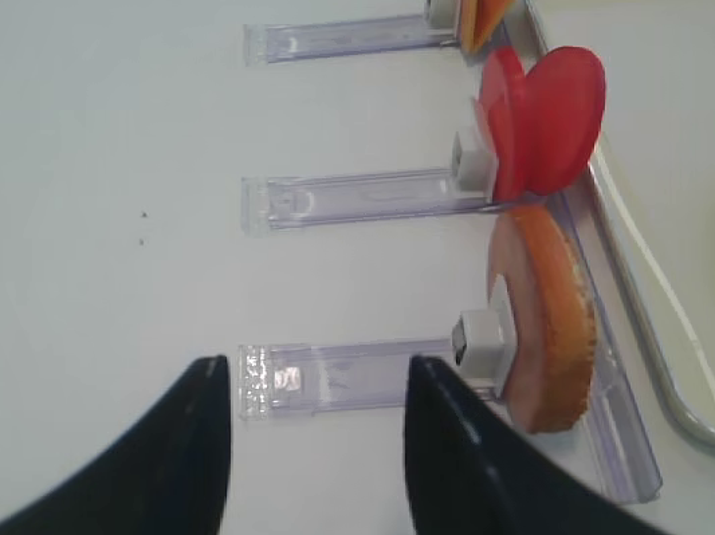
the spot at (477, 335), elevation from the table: 44 mm
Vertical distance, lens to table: 311 mm
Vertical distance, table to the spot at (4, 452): 0 mm
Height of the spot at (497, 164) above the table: 40 mm
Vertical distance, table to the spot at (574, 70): 76 mm
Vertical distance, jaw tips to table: 197 mm
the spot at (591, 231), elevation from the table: 0 mm
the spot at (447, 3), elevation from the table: 26 mm
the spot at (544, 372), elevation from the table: 75 mm
